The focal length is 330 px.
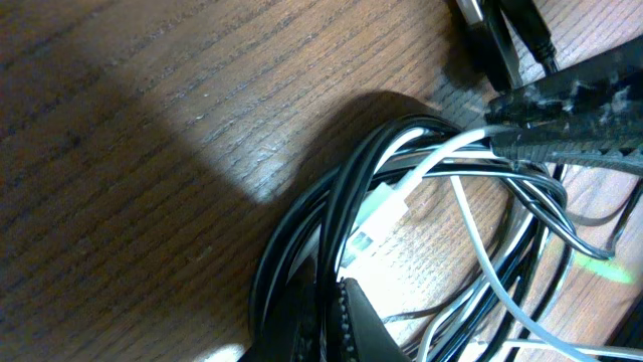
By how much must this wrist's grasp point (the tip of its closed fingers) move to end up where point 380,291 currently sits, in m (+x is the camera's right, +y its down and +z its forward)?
(0.020, 0.004, 0.017)

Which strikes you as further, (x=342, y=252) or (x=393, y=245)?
(x=393, y=245)

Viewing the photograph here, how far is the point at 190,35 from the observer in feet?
0.220

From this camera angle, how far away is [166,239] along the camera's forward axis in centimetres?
7.5

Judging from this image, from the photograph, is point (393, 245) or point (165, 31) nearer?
point (165, 31)

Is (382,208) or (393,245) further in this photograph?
(393,245)

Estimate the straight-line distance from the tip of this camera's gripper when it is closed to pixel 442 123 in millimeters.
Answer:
63

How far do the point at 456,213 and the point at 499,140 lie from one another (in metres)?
0.039

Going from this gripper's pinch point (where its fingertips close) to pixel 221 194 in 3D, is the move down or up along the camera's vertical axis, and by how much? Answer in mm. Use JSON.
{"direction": "up", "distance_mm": 31}

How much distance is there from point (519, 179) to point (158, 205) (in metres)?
0.116

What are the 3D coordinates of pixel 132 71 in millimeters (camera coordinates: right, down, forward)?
(-38, -21, 63)

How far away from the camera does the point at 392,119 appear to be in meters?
0.095

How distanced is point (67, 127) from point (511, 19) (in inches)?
4.59

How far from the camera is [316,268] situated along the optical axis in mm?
80

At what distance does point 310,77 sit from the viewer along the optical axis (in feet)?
0.272

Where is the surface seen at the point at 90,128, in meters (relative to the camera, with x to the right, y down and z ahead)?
(-0.045, -0.010, 0.062)

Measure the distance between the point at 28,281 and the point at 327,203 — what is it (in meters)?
0.063

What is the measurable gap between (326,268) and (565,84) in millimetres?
72

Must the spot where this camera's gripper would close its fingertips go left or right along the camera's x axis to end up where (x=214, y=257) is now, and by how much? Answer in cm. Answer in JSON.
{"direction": "left", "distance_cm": 2.6}

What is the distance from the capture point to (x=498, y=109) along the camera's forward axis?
8.9 cm

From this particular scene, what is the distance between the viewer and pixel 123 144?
0.216ft

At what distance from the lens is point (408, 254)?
0.115 metres

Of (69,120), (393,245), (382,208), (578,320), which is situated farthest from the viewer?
(578,320)

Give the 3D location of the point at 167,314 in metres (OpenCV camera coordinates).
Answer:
(-0.038, 0.032, 0.079)

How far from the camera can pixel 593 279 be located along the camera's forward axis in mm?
226

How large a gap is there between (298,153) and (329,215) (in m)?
0.019

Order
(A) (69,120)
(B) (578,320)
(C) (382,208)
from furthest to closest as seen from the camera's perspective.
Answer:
(B) (578,320), (C) (382,208), (A) (69,120)
